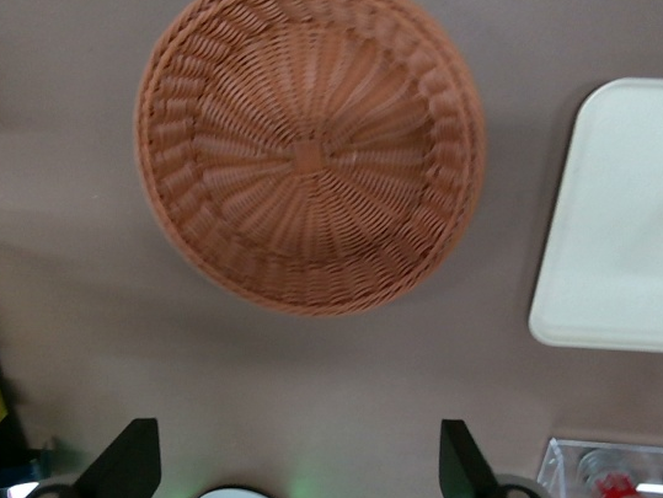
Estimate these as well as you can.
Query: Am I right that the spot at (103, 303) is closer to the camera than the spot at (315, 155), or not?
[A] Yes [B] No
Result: [B] No
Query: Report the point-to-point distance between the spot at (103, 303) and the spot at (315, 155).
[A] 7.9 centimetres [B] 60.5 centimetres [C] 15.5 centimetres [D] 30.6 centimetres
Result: [D] 30.6 centimetres
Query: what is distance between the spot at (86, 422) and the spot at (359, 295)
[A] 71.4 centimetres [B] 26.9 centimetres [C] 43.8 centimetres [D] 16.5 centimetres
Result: [C] 43.8 centimetres
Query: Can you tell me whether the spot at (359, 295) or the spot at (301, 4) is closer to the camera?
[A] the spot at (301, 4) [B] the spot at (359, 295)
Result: [A] the spot at (301, 4)
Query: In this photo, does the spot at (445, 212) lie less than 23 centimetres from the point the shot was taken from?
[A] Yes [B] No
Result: [B] No
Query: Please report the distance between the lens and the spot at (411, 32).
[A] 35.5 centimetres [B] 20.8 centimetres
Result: [A] 35.5 centimetres
